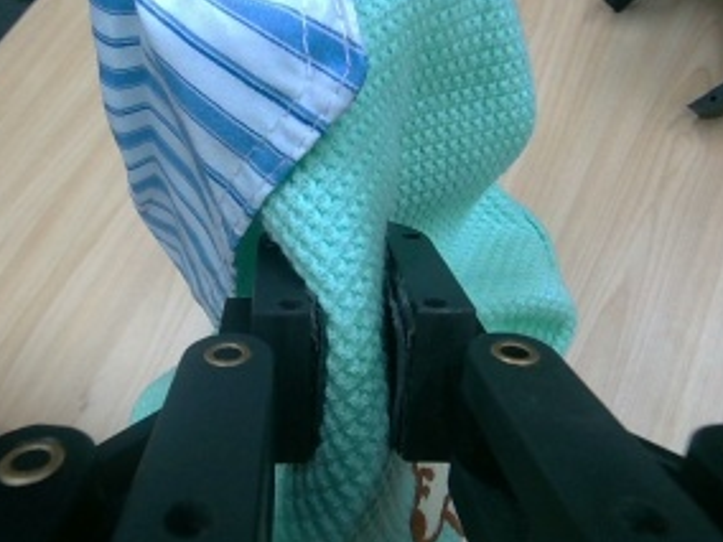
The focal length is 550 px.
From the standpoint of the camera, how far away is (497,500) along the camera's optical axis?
0.231 feet

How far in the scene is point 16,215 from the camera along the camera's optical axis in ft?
1.127

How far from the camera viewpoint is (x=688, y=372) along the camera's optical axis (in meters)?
0.284

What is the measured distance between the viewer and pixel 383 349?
88 millimetres

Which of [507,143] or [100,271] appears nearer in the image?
[507,143]

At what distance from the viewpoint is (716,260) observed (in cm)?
30.7

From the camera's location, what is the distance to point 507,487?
6.8 cm

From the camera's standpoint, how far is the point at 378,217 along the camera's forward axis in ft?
0.300

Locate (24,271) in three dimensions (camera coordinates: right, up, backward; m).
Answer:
(-0.212, 0.000, -0.326)

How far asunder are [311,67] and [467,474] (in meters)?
0.063

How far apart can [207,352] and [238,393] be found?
0.033ft

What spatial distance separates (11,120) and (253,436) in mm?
419

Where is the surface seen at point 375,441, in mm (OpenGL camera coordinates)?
(2, -26, -85)

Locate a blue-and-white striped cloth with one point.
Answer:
(207,100)

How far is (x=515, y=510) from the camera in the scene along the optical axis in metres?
0.066

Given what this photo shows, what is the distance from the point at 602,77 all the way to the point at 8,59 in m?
0.426

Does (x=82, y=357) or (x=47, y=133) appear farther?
(x=47, y=133)

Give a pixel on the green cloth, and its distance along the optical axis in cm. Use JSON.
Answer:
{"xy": [436, 138], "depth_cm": 11.1}

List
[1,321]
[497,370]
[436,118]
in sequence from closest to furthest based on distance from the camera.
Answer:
[497,370] < [436,118] < [1,321]
